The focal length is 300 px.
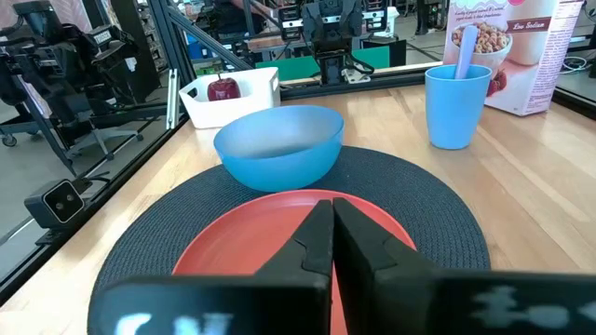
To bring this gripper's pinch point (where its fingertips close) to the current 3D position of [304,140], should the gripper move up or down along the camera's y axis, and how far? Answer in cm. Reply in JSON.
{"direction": "up", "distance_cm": 6.0}

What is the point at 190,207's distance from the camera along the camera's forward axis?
38.7cm

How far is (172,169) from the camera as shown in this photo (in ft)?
1.62

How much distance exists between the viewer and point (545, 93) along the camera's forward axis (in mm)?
469

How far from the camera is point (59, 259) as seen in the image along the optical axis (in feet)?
1.12

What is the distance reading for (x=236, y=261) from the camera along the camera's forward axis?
0.28 metres

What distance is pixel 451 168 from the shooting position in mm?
384

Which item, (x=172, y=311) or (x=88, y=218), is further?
(x=88, y=218)

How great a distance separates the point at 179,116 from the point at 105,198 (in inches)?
11.91

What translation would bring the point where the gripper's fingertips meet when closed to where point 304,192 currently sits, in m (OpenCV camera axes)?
(-0.003, 0.008, 0.213)

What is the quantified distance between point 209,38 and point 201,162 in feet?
1.12

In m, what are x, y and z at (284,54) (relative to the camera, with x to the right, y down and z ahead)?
(-0.085, -0.794, 2.127)

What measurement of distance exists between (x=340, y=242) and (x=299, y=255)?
25mm

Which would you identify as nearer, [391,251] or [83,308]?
[391,251]

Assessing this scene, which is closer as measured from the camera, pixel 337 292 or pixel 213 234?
pixel 337 292

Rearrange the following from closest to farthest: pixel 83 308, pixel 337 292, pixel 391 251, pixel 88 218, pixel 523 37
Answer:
pixel 391 251 → pixel 337 292 → pixel 83 308 → pixel 88 218 → pixel 523 37

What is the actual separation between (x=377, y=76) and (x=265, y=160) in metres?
0.53

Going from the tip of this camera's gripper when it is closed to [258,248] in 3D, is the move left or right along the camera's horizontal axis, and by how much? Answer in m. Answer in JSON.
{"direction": "left", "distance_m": 0.047}

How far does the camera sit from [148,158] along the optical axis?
0.56 meters

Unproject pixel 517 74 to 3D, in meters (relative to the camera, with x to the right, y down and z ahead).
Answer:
(0.354, -0.148, 0.481)

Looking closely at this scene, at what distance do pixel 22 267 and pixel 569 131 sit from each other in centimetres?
70.8

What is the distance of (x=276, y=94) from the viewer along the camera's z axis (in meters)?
0.64

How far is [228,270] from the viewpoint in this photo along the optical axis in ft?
0.89

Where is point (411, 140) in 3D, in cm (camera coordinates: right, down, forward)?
(17.6, -4.2, 46.6)

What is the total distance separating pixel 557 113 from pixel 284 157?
0.46m

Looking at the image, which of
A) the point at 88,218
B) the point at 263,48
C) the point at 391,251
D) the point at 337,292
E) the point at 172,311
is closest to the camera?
the point at 172,311

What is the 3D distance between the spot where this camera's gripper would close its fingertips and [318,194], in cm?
21.2
